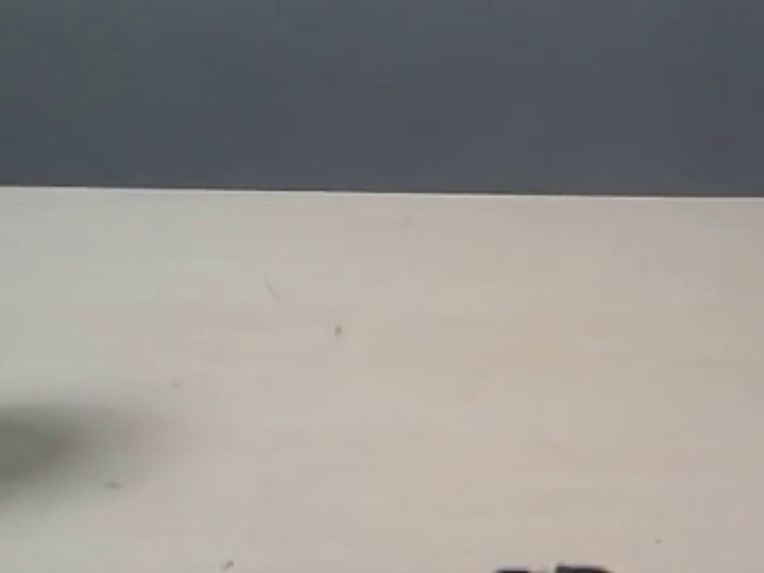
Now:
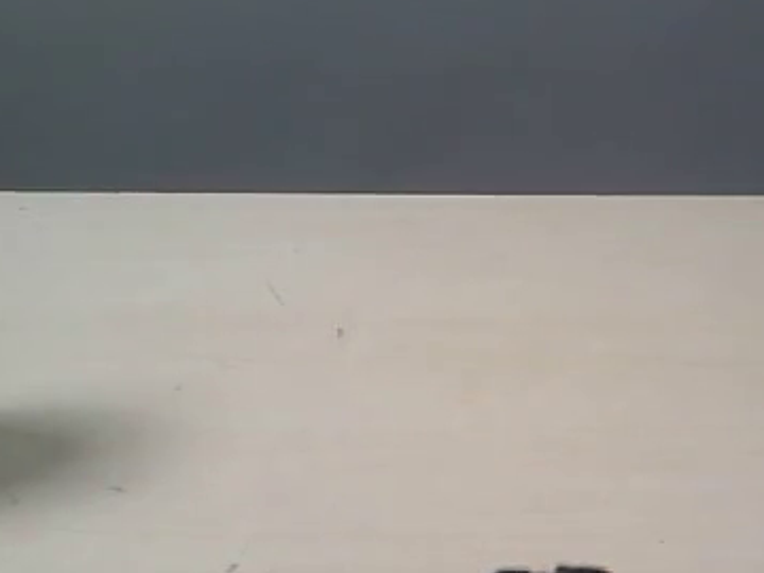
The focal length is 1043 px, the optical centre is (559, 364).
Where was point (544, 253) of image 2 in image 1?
[542, 253]
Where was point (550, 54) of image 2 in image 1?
[550, 54]
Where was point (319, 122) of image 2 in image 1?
[318, 119]
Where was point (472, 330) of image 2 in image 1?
[470, 329]
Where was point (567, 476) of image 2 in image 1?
[564, 476]
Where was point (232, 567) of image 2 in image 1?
[227, 565]
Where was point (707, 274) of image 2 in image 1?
[706, 276]
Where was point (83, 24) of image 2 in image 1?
[82, 19]
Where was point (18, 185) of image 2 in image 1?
[15, 180]
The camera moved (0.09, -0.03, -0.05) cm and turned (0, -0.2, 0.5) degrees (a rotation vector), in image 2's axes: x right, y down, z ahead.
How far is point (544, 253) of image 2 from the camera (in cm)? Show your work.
Same point in image 1: (542, 253)
Lens distortion: small
Without the rotation = (542, 253) rotated by (0, 0.2, -0.5) degrees = (545, 253)
Parallax in x = 545 - 544 = 1 px, too small to triangulate
Depth ≈ 60.7 cm
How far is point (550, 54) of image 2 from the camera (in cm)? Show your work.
Same point in image 1: (550, 54)
Lens distortion: small
Without the rotation = (550, 54) rotated by (0, 0.2, -0.5) degrees = (551, 54)
Parallax in x = 551 - 550 = 1 px, too small to triangulate
Depth ≈ 87.0 cm
